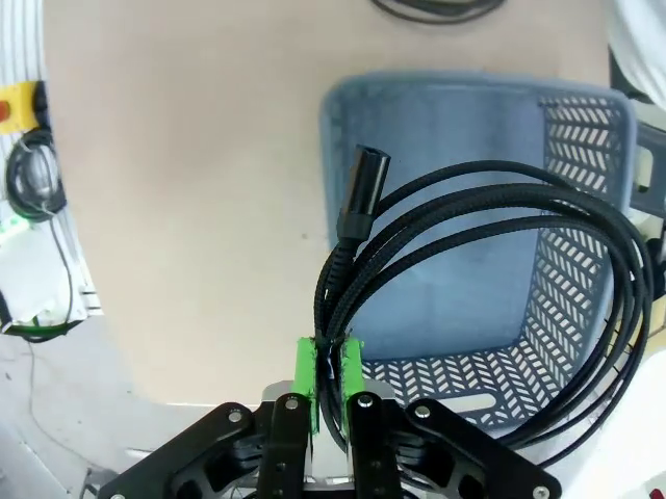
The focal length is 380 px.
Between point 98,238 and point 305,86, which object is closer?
point 305,86

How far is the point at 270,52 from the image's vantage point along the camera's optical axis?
0.293m

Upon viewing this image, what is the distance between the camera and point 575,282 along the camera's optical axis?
0.293 m

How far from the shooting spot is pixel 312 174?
1.114 feet

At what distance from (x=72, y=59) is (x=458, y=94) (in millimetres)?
386

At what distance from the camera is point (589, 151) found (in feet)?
0.826

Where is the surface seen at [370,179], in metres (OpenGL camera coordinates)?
(0.012, 0.025, -0.118)

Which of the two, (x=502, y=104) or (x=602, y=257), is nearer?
(x=602, y=257)

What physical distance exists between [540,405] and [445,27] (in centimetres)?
38.1

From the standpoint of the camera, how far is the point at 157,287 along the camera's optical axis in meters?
0.389

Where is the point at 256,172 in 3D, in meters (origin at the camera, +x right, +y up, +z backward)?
(-0.071, 0.079, -0.338)

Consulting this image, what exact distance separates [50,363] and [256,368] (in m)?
1.308

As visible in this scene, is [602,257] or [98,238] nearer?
[602,257]

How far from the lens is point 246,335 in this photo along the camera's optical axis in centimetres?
41.3

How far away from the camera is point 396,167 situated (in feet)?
1.093

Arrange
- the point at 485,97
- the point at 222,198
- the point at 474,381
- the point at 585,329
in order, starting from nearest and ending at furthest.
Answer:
the point at 585,329, the point at 485,97, the point at 222,198, the point at 474,381

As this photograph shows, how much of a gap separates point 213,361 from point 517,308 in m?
0.365

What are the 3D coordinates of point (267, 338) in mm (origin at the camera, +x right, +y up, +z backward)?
(-74, -91, -415)

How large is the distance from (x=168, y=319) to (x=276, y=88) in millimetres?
280

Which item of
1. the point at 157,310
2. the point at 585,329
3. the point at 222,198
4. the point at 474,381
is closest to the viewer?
the point at 585,329

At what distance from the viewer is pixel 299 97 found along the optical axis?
0.311 meters

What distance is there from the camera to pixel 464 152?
1.069 ft

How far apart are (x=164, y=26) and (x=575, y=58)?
39.9 cm
